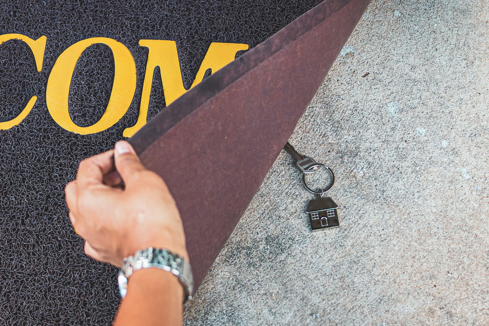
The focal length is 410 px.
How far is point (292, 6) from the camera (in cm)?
47.4
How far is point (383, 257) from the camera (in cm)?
38.4
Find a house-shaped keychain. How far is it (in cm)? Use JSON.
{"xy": [322, 213], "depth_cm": 39.5}
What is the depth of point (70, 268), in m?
0.40
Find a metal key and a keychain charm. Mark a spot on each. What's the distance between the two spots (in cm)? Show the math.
Metal key: at (302, 160), depth ≈ 40.8 cm
Keychain charm: at (321, 203), depth ≈ 39.7 cm
Difference in the image plane ≈ 4.5 cm
Depth difference = 40.8 − 39.7 = 1.1 cm
Distance = √(difference in the image plane² + depth difference²) = √(4.5² + 1.1²) = 4.6 cm
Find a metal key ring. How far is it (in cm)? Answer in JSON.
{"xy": [318, 190], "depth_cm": 40.4}
